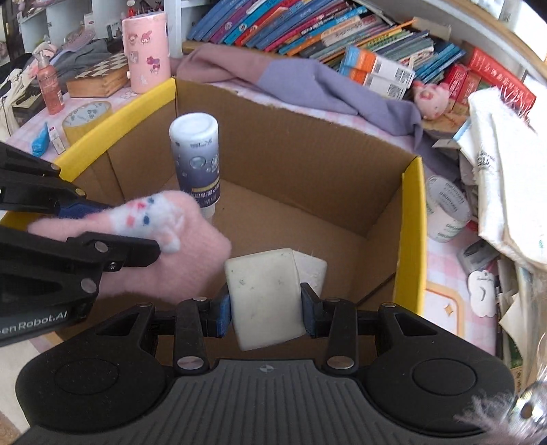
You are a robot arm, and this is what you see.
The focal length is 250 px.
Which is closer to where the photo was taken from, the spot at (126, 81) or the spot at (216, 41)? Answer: spot at (126, 81)
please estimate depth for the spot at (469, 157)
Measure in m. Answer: 0.262
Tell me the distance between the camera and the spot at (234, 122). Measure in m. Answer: 0.224
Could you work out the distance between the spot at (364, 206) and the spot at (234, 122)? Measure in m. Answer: 0.148
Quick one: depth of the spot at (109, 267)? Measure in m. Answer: 0.112
